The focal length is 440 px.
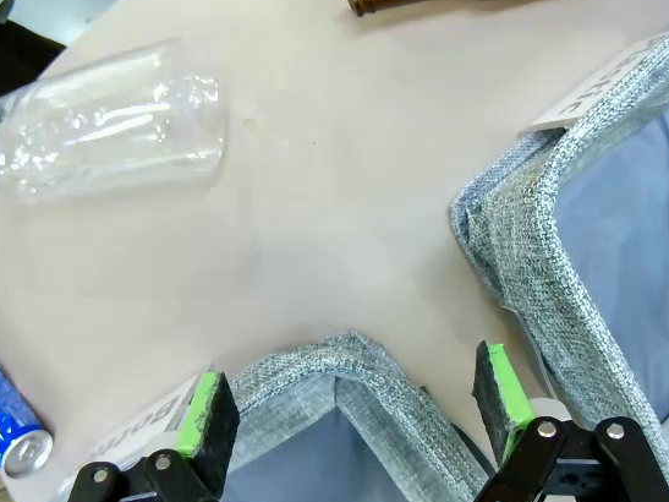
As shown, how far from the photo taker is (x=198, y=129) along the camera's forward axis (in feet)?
0.879

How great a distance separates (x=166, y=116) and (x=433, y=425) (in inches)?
9.63

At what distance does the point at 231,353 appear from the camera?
25.1 cm

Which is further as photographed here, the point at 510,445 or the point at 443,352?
the point at 443,352

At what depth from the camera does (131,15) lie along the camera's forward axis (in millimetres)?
288

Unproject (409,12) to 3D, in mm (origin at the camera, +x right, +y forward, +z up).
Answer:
(49, 255, 154)

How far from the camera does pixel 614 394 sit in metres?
0.125

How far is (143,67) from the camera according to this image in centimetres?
27.9

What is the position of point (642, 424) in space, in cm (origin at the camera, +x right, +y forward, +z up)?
(10.5, 11.7, -5.9)

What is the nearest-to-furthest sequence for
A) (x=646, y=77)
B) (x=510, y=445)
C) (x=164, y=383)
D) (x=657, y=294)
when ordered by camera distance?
(x=510, y=445)
(x=646, y=77)
(x=657, y=294)
(x=164, y=383)

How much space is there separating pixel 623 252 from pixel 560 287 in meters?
0.139

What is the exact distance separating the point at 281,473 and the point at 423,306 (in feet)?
0.422

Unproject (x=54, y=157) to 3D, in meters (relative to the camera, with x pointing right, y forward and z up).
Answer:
(-0.205, 0.274, 0.069)

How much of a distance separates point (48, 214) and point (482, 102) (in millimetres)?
310

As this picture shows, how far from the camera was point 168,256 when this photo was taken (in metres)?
0.263

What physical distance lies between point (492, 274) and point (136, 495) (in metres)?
0.194

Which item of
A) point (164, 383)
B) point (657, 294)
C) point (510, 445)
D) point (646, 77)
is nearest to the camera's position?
point (510, 445)

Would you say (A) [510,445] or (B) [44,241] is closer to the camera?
(A) [510,445]

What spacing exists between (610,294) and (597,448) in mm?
169

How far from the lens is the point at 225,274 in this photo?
25.6cm

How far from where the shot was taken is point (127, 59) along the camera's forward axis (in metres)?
0.276

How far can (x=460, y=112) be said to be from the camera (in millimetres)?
245

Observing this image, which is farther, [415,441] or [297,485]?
[297,485]
